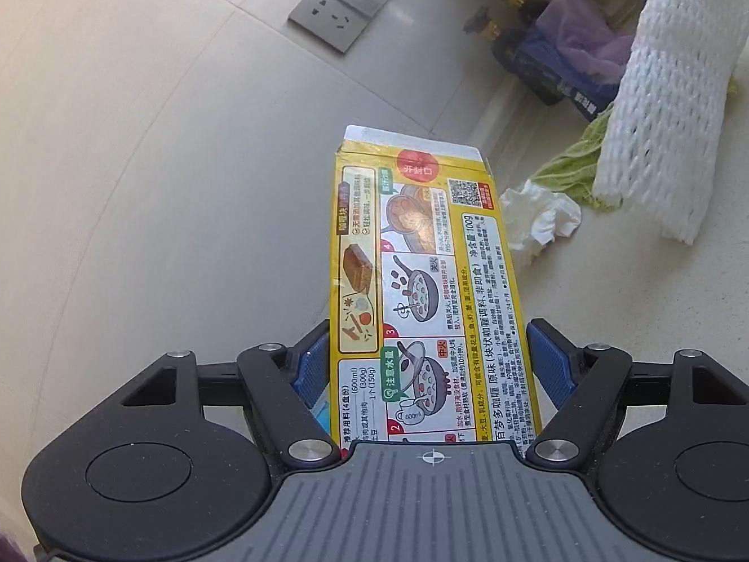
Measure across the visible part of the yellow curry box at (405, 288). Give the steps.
Real size ≈ 5.6 cm
Endpoints: (331, 288), (517, 288)
Size in pixels = 517 − 331 = 186 px
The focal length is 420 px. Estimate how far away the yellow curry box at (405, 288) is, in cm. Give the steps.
Depth = focal length × real size / size in pixels = 420 × 5.6 / 186 = 12.6 cm
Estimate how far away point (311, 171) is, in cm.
47.6
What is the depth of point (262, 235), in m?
0.46
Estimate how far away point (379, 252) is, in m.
0.12
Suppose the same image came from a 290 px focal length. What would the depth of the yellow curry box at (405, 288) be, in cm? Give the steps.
Depth = focal length × real size / size in pixels = 290 × 5.6 / 186 = 8.7 cm
